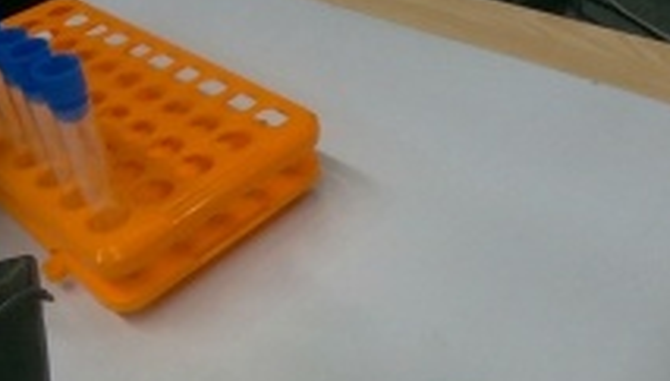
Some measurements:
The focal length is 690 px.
Operator: Camera-to-point (224, 291) range?
Robot: 304 millimeters
Operator: Q: distance between point (224, 291) and point (67, 225)?
Robot: 74 millimeters
Operator: Distance from camera: which is greater, point (347, 206) or point (133, 221)?
Robot: Point (347, 206)
Operator: How far is point (322, 284) from me, looking through this camera?
Robot: 302 millimeters
Operator: Point (463, 281): less than 400 millimeters from camera? Return a boolean.
Robot: True
Operator: how far point (463, 281) from point (322, 284)
Robot: 62 millimeters
Operator: From this vantage point, how far off is point (67, 225)?
Robot: 273 millimeters
Operator: How far from point (347, 206) is point (7, 168)?
Robot: 160 millimeters
